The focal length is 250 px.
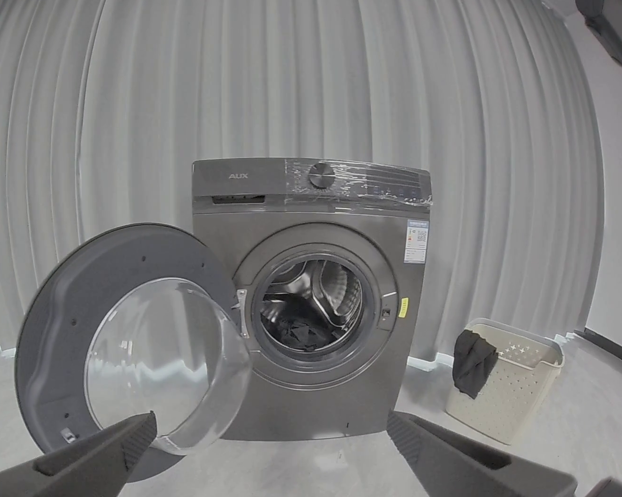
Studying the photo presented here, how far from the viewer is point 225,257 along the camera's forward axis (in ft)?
1.819

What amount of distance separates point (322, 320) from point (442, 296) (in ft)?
2.156

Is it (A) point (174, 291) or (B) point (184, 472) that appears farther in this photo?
(B) point (184, 472)

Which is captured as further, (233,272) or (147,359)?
(233,272)

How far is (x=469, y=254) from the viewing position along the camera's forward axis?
1166 millimetres

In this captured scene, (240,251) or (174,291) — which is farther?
(240,251)

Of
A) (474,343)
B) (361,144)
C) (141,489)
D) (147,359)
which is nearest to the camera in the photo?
(147,359)

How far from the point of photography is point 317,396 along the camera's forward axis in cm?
63.6

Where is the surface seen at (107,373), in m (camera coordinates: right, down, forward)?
(-0.263, 0.156, 0.222)

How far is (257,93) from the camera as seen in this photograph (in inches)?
37.41

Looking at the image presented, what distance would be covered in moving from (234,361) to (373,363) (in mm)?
423

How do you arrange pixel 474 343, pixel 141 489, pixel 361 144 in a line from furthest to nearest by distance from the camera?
1. pixel 361 144
2. pixel 474 343
3. pixel 141 489

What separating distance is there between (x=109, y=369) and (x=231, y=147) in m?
0.921

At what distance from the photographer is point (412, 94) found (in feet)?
3.296

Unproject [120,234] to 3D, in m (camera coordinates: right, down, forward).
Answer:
(-0.251, -0.029, 0.269)

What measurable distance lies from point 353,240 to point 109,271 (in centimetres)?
51.3

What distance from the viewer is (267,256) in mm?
578

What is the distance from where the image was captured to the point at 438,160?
1.099 meters

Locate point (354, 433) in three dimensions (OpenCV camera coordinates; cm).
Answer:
(17.2, 60.7, 68.1)

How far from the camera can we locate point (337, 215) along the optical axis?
1.922ft

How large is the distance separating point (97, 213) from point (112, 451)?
1.144 m

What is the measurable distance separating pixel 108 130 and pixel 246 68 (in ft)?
2.081

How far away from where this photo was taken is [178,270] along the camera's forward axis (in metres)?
0.362
